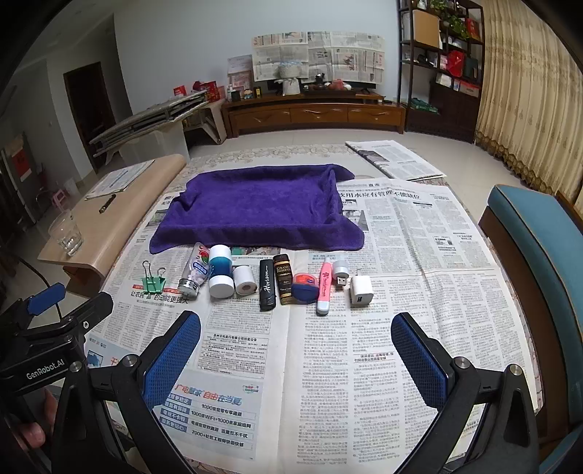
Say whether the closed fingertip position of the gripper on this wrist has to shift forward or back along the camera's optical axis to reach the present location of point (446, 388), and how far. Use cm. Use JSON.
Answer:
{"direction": "back", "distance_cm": 7.6}

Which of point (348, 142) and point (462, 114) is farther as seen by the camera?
point (462, 114)

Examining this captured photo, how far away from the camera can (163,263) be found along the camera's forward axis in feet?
1.165

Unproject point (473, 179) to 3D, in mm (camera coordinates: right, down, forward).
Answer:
(1401, -545, 1295)

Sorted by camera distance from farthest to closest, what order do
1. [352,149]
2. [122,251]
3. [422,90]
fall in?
[422,90]
[352,149]
[122,251]

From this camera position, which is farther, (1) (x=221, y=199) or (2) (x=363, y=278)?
(1) (x=221, y=199)

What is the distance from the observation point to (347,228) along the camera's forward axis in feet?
1.121

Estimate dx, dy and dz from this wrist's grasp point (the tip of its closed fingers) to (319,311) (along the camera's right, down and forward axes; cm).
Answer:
(2.8, 4.1, 14.1)

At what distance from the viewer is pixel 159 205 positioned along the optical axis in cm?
49.7

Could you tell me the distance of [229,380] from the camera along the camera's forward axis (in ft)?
0.722

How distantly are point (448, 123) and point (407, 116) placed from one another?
1.876ft

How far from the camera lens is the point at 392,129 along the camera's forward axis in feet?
6.255

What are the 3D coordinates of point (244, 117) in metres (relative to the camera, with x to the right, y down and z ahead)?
(-0.503, -1.287, 1.883)

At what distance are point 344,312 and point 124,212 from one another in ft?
1.731

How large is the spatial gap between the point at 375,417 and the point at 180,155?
0.819 m

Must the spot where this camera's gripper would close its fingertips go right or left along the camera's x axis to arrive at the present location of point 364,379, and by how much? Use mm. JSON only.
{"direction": "right", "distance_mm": 75}

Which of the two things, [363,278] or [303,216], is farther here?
[303,216]

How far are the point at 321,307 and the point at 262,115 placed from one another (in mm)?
2134

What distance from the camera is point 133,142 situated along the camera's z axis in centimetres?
118.8

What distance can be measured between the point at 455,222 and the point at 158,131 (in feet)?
5.375

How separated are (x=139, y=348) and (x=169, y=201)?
0.385 m

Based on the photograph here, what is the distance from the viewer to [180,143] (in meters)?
1.481

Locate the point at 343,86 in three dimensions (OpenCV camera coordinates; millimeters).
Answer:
(444, -1522, 1664)

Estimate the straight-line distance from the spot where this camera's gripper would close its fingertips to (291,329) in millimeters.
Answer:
148

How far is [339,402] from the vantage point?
19.7cm

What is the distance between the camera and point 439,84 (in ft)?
5.067

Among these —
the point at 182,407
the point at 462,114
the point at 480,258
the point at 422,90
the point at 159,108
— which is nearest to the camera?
the point at 182,407
